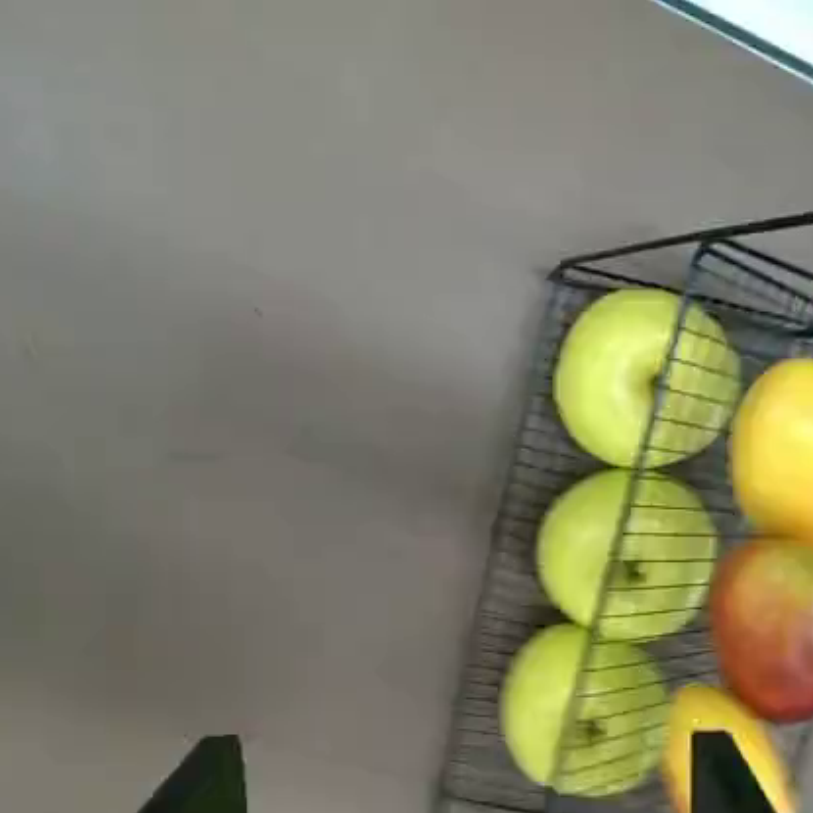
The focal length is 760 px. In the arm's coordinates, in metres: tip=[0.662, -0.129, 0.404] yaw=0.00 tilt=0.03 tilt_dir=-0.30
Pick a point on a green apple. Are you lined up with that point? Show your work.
Green apple: pixel (612, 737)
Going straight down, the gripper lands at: (488, 478)
Offset right in the picture ≈ 0.077 m
Offset up in the picture ≈ -0.154 m
Picture right, in the arm's axes = (cos(yaw), sin(yaw)) = (cos(0.00), sin(0.00)) = (1.000, 0.000)
Picture up, in the arm's axes = (-sin(yaw), cos(yaw)) = (0.000, 1.000)
Move = offset right × picture right + offset up × picture up = 0.077 × (1.000, 0.000) + (-0.154) × (0.000, 1.000) = (0.077, -0.154) m
Goal = tip + move = (0.662, -0.129) + (0.077, -0.154) = (0.739, -0.283) m
Length of the move = √(0.077² + (-0.154)²) = 0.172 m
Lined up (within 0.02 m)? 0.172 ≥ 0.02, so no
